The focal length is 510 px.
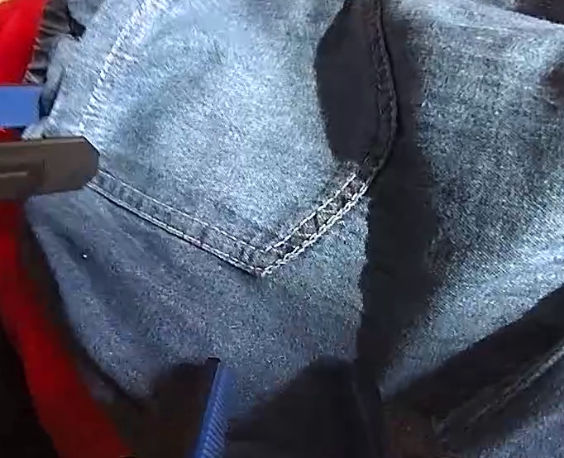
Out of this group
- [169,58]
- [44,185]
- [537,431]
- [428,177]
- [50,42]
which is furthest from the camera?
[50,42]

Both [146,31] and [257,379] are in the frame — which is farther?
[146,31]

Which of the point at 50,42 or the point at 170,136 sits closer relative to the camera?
the point at 170,136

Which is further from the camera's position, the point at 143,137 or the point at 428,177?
the point at 143,137

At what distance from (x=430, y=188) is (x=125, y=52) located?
115 millimetres

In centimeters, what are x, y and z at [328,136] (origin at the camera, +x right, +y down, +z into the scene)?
(1.3, -2.7, 14.4)

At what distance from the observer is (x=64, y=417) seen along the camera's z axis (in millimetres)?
146

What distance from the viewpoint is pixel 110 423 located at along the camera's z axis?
128 mm

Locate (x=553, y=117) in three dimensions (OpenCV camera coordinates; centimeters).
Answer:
(5.8, -2.4, 9.6)

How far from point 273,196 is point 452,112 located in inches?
2.09

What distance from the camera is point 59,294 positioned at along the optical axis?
0.447 ft

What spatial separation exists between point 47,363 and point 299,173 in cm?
10.4

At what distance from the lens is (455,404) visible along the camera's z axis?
0.10 metres

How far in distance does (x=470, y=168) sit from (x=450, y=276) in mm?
24

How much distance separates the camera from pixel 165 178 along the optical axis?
5.79 inches

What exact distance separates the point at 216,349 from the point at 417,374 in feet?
0.16

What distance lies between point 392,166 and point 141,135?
0.08m

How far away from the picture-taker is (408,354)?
0.347 feet

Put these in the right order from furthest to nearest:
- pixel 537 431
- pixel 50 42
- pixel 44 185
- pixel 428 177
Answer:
1. pixel 50 42
2. pixel 44 185
3. pixel 428 177
4. pixel 537 431

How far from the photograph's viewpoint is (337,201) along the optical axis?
0.13 metres

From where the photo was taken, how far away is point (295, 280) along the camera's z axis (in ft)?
0.41

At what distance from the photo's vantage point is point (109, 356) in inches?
4.95

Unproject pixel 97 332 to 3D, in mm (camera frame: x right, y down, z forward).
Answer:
(-50, 28, 129)
